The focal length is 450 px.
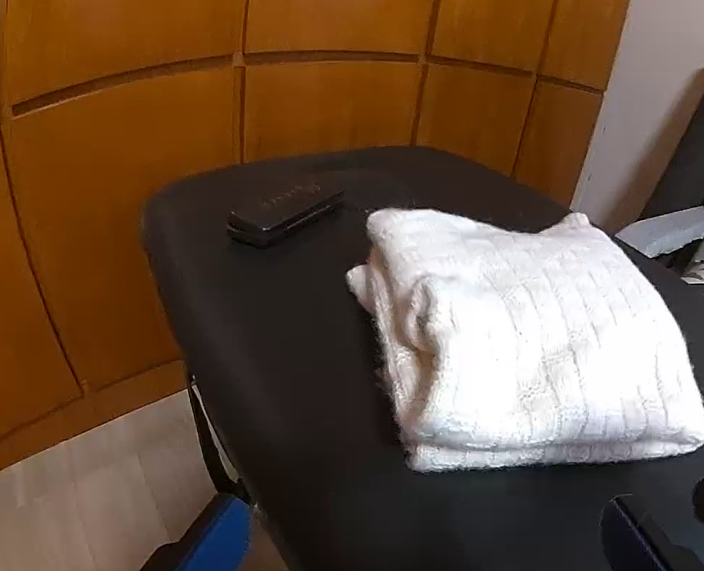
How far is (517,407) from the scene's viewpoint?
218 mm

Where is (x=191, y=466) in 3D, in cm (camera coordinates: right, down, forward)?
(-33.8, 34.9, 81.5)

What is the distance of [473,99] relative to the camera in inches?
38.46

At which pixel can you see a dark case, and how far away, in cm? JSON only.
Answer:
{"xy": [285, 215], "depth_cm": 47.8}

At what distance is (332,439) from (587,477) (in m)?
0.162

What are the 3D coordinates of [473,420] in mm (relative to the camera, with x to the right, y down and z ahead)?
(61, 67, 211)

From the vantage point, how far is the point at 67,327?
723 mm

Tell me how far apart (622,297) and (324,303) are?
0.764ft

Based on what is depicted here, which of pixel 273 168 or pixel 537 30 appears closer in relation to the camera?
pixel 273 168

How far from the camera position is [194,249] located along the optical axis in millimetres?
450

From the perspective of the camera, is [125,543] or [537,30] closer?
[125,543]

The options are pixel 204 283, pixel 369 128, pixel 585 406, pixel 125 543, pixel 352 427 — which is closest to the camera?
pixel 585 406

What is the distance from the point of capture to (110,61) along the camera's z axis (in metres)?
0.554

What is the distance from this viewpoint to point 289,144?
812 mm

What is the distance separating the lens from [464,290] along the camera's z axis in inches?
9.89

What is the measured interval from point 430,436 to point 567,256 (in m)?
0.176

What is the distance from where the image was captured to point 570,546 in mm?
191

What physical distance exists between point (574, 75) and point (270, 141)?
90.8 cm
